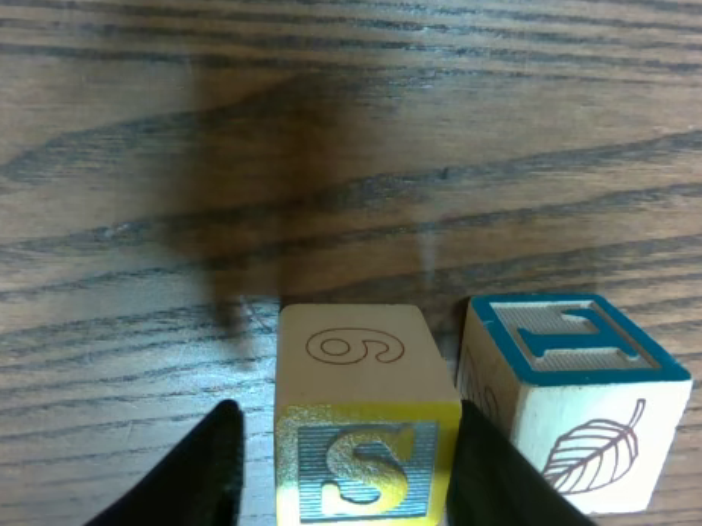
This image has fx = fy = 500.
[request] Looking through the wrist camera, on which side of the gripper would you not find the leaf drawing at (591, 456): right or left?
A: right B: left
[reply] B
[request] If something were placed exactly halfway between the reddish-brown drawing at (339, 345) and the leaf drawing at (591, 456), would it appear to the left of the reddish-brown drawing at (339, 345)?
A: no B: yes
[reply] A
